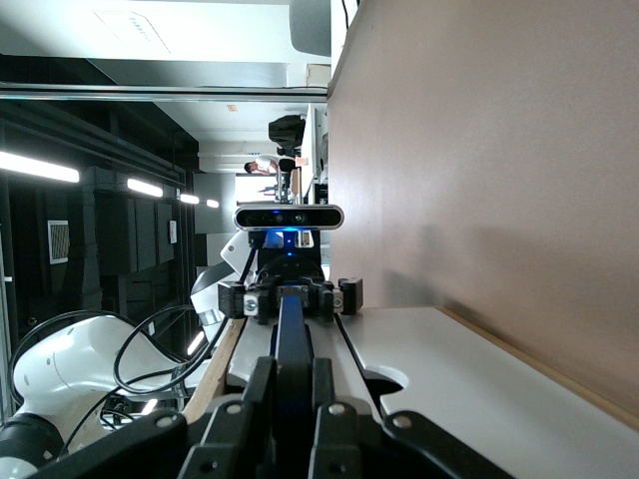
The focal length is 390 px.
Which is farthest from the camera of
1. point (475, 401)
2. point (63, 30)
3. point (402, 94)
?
point (63, 30)

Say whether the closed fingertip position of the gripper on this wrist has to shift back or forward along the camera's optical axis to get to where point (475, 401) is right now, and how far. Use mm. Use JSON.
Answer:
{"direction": "forward", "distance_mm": 26}

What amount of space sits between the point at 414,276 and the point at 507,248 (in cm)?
21.5

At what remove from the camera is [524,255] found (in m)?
0.27

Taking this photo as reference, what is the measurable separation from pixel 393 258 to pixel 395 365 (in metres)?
0.37

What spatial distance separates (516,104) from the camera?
0.908 ft

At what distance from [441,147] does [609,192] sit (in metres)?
0.23

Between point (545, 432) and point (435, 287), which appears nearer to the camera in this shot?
point (545, 432)

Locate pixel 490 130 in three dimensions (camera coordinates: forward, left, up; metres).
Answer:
(0.313, -0.137, 0.090)

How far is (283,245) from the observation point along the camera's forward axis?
0.38 meters

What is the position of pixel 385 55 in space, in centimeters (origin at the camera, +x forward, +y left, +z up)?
(62.2, -10.3, 30.1)

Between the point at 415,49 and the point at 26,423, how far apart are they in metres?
0.76

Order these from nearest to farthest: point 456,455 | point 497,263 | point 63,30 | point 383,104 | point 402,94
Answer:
point 456,455 → point 497,263 → point 402,94 → point 383,104 → point 63,30

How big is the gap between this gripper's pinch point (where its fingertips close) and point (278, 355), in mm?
15

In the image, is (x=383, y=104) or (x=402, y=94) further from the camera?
(x=383, y=104)

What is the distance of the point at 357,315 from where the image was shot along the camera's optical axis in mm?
329

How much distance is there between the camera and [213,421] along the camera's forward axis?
11.2 cm

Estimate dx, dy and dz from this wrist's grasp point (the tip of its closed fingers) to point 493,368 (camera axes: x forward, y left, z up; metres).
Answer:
(0.070, -0.115, -0.018)

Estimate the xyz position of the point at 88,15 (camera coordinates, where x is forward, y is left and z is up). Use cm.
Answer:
(248.0, 151.7, 146.4)

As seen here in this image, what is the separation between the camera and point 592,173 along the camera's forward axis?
0.684 ft

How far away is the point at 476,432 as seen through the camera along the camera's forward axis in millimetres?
163

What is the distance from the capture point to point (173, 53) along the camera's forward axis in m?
3.00

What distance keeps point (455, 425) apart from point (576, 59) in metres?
0.21

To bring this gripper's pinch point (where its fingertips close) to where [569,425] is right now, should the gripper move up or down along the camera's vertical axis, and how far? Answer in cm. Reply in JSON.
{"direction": "down", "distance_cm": 2.3}

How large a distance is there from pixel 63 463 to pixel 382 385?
168mm

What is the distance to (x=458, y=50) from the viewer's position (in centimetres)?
36.7
